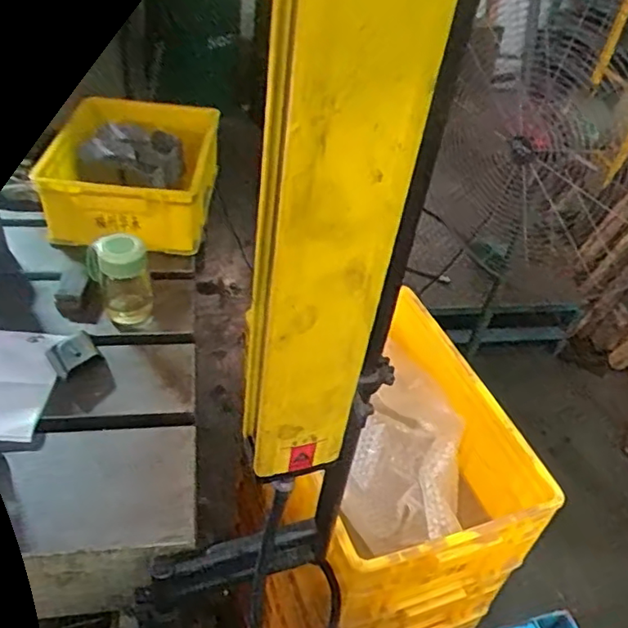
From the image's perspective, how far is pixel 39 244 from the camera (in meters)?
1.048

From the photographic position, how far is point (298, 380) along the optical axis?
409 mm

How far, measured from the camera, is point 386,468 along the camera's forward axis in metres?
1.002

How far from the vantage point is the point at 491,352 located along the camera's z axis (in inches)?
99.98

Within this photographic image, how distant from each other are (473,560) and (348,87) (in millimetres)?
786

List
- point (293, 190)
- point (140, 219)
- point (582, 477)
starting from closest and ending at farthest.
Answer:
1. point (293, 190)
2. point (140, 219)
3. point (582, 477)

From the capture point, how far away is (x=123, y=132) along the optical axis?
1187mm

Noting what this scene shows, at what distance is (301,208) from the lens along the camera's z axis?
0.305 meters

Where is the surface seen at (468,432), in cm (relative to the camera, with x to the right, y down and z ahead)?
(25.0, 19.3, 97.5)

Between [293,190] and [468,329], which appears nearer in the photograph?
[293,190]

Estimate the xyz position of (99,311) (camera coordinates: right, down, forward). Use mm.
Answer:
(-326, -4, 911)

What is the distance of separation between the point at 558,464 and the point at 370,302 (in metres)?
2.154

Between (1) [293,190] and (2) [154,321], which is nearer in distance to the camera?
(1) [293,190]

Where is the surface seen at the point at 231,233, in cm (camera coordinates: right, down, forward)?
(-36.8, -35.7, 266.2)

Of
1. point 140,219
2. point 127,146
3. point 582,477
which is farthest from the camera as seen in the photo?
point 582,477

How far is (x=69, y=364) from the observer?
83.0 cm

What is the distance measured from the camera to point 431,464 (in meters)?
0.922

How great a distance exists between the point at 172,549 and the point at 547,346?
226.9 centimetres

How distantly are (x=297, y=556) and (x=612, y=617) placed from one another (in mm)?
1459

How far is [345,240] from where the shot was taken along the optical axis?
0.328 m

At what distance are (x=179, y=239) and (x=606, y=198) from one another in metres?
2.208

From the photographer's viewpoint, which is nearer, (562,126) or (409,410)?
(409,410)

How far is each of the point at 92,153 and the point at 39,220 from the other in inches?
6.38
